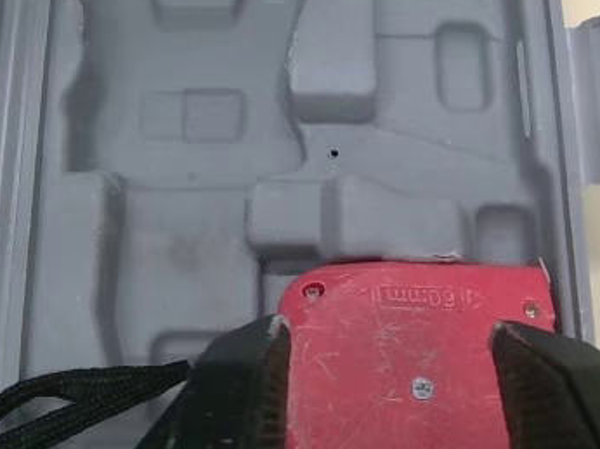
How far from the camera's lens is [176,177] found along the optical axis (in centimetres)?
16.2

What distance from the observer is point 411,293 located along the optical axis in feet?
0.452

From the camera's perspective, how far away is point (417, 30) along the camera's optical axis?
0.171 meters

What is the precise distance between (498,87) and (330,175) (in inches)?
1.91

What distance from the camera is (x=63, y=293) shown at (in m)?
0.139

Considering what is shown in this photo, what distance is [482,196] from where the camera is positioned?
158mm

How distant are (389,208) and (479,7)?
0.063 meters

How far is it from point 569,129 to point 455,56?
0.037 metres

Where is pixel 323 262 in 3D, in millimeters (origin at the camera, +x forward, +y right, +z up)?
(148, 5, -9)

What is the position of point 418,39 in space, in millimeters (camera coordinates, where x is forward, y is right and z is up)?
(171, 29, 46)

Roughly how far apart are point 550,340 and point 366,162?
83mm

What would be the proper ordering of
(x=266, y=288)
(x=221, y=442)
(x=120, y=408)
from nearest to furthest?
(x=221, y=442) → (x=120, y=408) → (x=266, y=288)

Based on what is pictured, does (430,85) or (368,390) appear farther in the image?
(430,85)

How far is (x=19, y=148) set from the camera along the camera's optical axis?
5.79 inches

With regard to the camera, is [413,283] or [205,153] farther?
[205,153]

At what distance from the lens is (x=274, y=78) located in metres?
0.170

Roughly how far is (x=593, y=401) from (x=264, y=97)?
0.390 feet

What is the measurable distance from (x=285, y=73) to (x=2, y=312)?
8.2cm

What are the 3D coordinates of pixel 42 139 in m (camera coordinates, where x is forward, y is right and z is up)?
(0.149, -0.054, 0.018)

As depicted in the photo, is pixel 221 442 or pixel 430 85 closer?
pixel 221 442

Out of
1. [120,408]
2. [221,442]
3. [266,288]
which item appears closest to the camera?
[221,442]

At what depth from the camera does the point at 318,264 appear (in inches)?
5.90

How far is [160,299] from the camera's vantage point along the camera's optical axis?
0.149 meters
